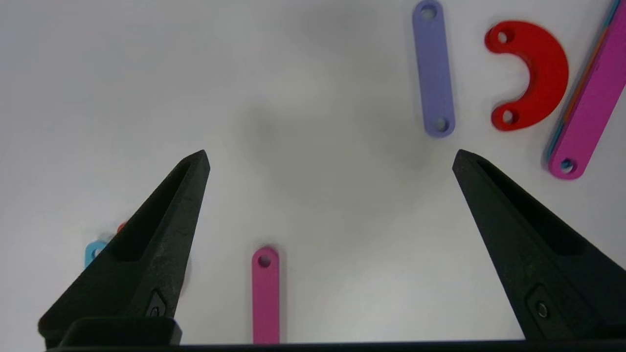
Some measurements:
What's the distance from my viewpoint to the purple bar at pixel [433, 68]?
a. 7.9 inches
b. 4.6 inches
a
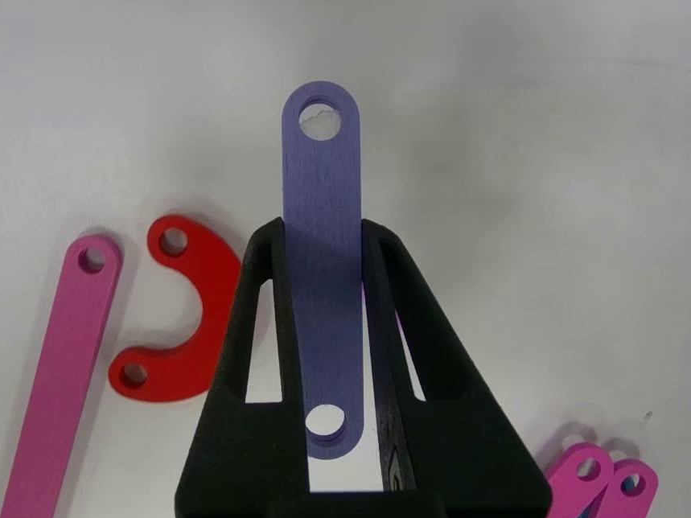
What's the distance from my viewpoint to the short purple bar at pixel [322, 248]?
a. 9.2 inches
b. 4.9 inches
b
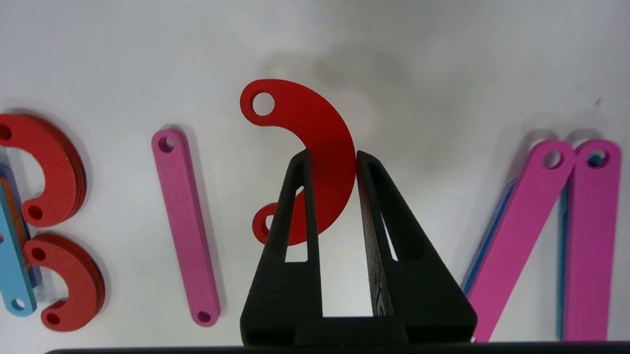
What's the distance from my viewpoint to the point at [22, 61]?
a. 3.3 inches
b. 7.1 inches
b
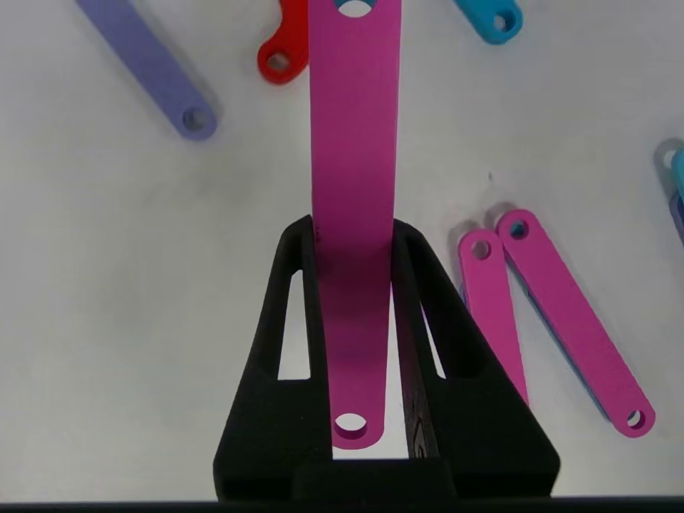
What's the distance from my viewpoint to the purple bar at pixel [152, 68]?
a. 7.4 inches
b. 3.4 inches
a
